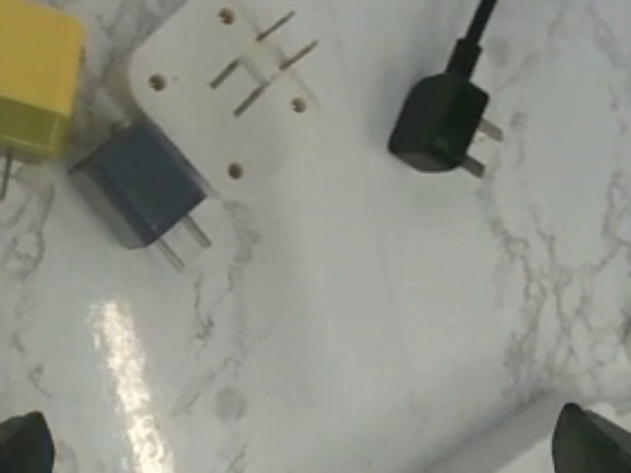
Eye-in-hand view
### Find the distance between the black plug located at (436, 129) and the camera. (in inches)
~13 in

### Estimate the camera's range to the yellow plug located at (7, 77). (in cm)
~27 cm

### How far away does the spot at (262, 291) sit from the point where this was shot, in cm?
~34 cm

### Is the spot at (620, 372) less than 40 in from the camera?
yes

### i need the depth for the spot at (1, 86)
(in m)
~0.27 m

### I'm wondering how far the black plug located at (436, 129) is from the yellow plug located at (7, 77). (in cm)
~15 cm

